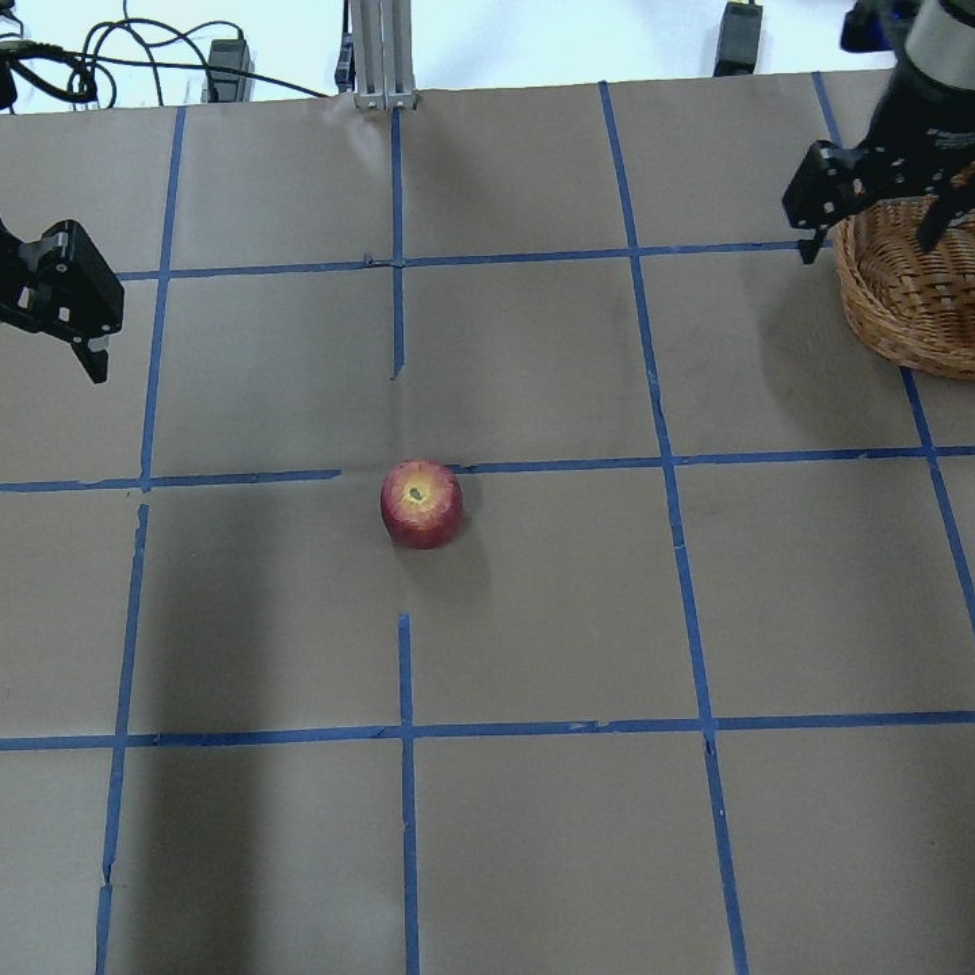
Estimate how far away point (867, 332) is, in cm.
88.8
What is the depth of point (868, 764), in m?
0.76
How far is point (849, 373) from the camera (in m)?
0.90
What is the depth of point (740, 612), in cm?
81.3
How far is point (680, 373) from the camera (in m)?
0.91
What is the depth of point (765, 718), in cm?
77.4
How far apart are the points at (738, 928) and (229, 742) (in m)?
0.42
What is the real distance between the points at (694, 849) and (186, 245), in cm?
75.1
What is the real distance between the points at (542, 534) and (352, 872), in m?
0.33
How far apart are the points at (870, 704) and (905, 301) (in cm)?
39.4
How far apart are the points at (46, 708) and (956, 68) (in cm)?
80.5
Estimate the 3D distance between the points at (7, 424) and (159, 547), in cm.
21.3
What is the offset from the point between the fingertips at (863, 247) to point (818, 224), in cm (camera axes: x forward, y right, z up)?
-4.3, -5.5, 0.6
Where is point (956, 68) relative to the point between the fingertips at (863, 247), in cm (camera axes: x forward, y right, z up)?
-17.7, -3.5, 6.2
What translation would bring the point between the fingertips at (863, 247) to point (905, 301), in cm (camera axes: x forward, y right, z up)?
16.6, 12.5, -1.0
